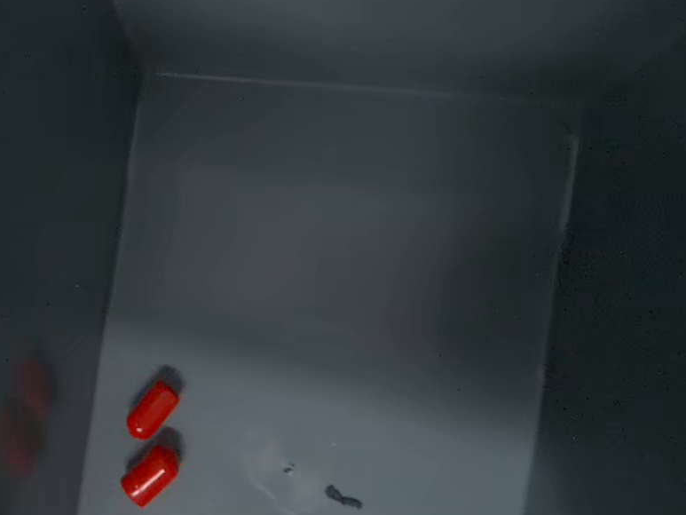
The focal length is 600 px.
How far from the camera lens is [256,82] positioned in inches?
7.84

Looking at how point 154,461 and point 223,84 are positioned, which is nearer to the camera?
point 154,461

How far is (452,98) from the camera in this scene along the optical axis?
0.206 metres

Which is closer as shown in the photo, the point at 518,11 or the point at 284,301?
the point at 518,11

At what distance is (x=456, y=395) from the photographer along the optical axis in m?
0.196

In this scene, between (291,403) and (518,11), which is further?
(291,403)

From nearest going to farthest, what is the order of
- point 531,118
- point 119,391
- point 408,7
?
1. point 408,7
2. point 119,391
3. point 531,118

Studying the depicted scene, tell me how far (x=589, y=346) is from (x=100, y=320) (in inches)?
5.16

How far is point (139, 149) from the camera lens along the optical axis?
0.192 meters

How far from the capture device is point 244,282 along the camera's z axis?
7.51 inches

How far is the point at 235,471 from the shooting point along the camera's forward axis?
0.599ft

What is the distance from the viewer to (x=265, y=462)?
0.184m

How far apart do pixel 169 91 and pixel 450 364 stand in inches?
4.65

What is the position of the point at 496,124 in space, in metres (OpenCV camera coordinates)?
(0.040, -0.035, 0.207)

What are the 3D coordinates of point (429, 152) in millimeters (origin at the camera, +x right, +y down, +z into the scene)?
(22, -29, 203)

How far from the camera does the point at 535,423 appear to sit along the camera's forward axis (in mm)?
197

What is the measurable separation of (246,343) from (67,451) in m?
0.064

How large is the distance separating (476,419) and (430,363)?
0.76 inches

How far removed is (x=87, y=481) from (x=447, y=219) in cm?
13.6

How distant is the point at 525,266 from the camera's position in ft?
0.665

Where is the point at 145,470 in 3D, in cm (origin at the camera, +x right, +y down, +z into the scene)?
(-5.9, 6.1, 17.4)

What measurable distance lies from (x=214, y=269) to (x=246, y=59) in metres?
0.060

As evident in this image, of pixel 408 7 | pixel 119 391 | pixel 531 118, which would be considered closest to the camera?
pixel 408 7
